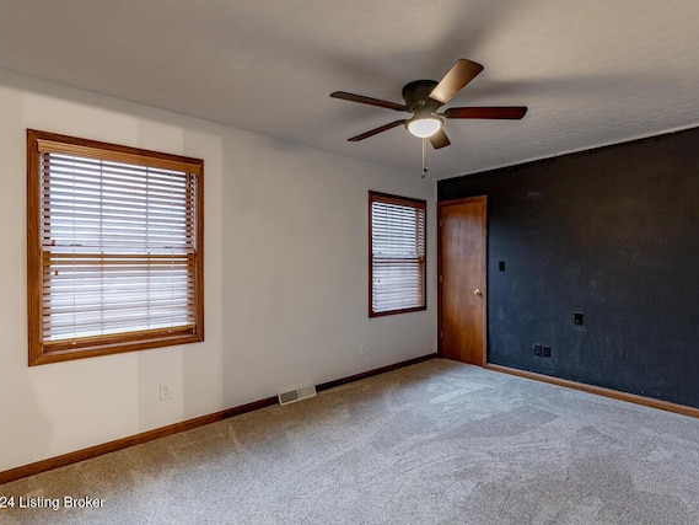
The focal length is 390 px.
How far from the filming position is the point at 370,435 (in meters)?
2.89

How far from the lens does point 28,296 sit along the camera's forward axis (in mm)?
2442

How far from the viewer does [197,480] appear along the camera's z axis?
2.35 meters

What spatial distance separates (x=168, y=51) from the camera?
2.14m

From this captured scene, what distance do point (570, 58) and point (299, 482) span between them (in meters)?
2.91

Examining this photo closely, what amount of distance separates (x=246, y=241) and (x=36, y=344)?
1.56 metres

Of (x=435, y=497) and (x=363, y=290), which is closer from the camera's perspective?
(x=435, y=497)

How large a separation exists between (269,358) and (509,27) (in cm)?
304

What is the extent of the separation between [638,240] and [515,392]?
1.83 metres

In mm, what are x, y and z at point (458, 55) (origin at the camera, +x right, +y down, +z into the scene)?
(605, -1138, 2115)

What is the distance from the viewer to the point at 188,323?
310 centimetres

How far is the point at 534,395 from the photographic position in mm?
3686

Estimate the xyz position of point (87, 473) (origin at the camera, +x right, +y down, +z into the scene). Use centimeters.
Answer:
(-161, 130, 244)

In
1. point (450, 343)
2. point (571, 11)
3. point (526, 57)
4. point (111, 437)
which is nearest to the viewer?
point (571, 11)

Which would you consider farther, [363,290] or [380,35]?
[363,290]

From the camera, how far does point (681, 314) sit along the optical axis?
324 cm

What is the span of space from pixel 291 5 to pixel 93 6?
0.90m

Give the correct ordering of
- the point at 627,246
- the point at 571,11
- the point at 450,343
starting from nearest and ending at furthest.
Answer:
1. the point at 571,11
2. the point at 627,246
3. the point at 450,343

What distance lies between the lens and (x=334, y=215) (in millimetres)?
4074

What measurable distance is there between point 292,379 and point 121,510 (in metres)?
1.78

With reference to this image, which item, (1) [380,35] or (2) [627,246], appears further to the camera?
(2) [627,246]

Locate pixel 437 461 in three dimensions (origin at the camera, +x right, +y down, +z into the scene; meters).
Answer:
(0.58, 1.30, 2.51)

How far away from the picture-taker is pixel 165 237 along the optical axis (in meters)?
2.98
